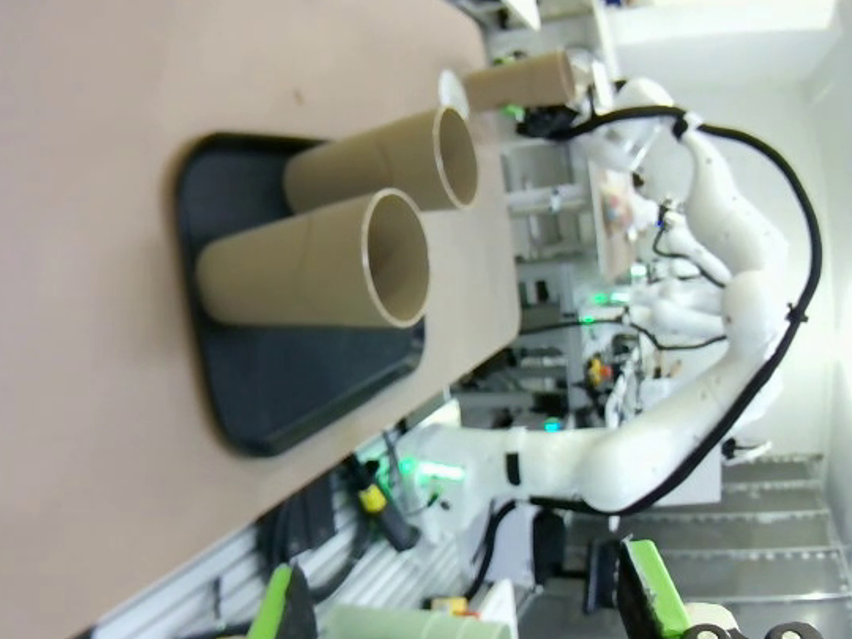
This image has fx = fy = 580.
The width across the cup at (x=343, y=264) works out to three inches.
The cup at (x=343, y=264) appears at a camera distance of thirteen inches.
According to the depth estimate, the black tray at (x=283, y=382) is nineteen inches from the camera.
